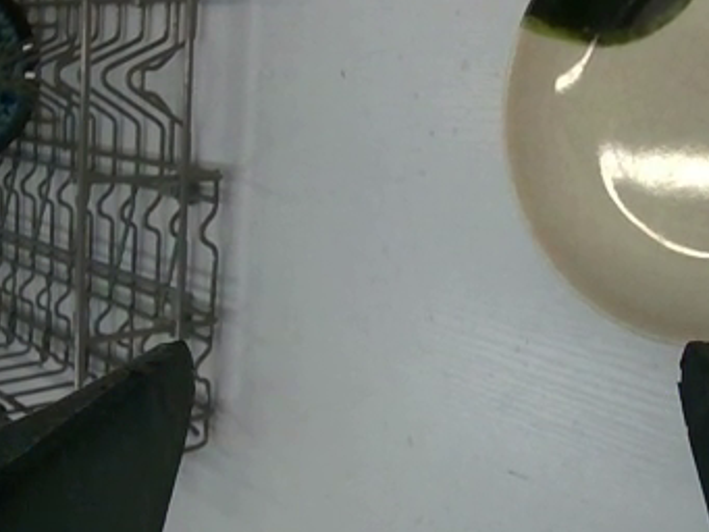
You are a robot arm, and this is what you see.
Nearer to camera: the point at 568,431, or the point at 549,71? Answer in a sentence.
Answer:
I'd say the point at 549,71.
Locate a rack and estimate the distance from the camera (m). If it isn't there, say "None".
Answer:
111,44, 0.554 meters
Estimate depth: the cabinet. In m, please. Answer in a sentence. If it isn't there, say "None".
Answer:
None
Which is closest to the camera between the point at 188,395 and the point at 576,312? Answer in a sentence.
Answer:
The point at 188,395 is closest.
